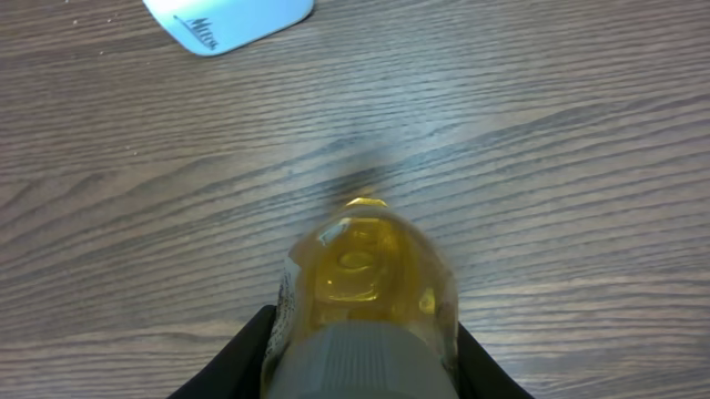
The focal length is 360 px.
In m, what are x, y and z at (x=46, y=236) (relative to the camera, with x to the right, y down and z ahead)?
(-0.231, 0.027, 0.266)

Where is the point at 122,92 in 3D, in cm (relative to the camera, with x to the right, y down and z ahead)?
(-16.7, -7.7, 25.6)

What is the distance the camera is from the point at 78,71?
0.839 feet

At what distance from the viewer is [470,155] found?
24.8 cm

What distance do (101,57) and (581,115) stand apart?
33.8 centimetres

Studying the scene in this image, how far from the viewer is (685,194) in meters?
0.244

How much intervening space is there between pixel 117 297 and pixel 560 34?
0.367 meters

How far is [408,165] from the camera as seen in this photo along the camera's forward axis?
0.823 feet

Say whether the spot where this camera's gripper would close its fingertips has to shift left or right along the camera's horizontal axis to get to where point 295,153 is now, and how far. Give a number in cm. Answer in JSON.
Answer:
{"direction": "left", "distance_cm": 4.2}

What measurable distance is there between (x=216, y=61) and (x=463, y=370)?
25.4 centimetres

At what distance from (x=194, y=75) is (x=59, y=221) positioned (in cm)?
14.9

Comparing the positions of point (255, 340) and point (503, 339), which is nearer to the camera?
point (255, 340)

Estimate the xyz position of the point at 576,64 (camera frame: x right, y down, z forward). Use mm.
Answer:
(148, -91, 241)

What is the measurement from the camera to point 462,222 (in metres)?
0.252

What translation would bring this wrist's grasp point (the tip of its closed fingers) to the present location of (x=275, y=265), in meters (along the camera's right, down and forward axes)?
(-0.057, 0.013, 0.165)

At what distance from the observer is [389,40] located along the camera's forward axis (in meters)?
0.245

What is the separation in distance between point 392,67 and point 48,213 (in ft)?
0.896

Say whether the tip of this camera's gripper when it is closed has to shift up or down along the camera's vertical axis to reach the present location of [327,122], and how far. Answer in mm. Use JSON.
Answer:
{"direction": "up", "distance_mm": 88}

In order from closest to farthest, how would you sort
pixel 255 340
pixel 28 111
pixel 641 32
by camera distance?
pixel 255 340
pixel 641 32
pixel 28 111

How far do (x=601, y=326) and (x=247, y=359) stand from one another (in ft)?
0.904

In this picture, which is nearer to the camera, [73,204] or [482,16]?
[482,16]

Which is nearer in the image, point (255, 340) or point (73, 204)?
point (255, 340)

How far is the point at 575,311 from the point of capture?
0.831ft

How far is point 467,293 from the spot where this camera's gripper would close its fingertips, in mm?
182

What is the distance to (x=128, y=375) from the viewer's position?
271mm

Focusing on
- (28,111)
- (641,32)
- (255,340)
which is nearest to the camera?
(255,340)

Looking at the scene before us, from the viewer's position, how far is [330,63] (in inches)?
9.76
